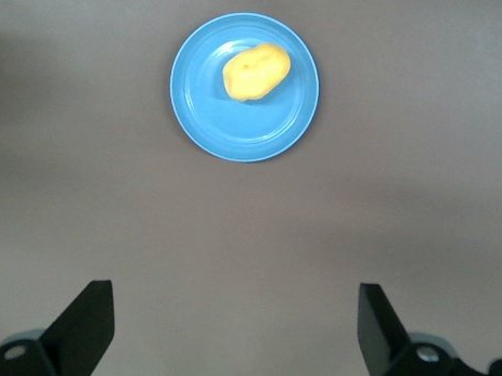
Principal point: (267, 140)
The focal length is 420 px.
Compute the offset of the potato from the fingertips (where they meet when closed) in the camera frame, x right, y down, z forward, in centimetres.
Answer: -0.3, -14.4, 36.0
